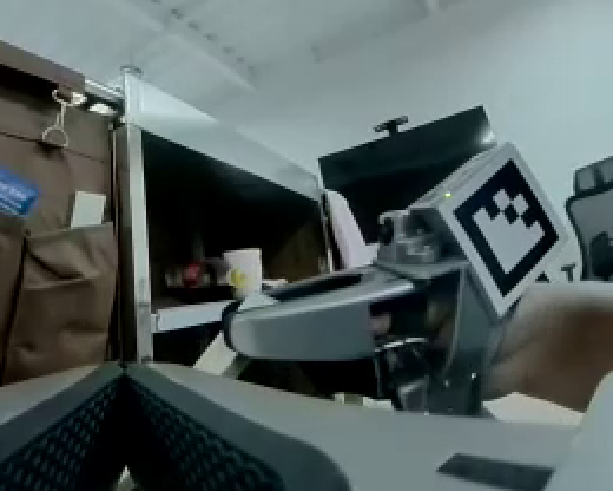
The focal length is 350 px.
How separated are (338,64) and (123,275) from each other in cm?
390.6

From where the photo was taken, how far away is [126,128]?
37.3cm

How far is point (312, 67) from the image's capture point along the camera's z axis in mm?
3793

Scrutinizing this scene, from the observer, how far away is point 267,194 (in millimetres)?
887

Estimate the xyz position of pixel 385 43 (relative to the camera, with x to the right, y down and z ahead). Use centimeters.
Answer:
(95.5, -200.9, 361.6)

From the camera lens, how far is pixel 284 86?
150.86 inches

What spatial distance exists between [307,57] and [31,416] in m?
4.244

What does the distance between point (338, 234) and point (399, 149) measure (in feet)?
7.699

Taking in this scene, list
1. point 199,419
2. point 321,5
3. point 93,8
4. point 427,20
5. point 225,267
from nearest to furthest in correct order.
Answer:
point 199,419 < point 225,267 < point 93,8 < point 321,5 < point 427,20

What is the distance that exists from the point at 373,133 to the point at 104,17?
2588 millimetres

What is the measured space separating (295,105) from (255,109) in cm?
46.1

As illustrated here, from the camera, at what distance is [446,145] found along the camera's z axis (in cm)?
315.9

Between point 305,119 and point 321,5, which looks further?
point 305,119

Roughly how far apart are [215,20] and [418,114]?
2.034 m

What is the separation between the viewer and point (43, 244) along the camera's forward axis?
23.1 cm

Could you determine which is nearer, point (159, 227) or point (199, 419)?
point (199, 419)

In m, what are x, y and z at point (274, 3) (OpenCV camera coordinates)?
(-0.113, -2.093, 2.807)

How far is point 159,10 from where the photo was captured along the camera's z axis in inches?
92.15

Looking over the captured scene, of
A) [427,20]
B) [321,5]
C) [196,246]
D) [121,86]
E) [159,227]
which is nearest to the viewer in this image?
[121,86]

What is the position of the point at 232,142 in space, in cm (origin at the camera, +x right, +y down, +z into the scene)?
(-12.6, -18.7, 63.3)

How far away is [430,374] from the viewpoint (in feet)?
0.673

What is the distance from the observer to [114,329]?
34.9cm

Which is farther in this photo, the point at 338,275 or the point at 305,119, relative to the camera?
the point at 305,119
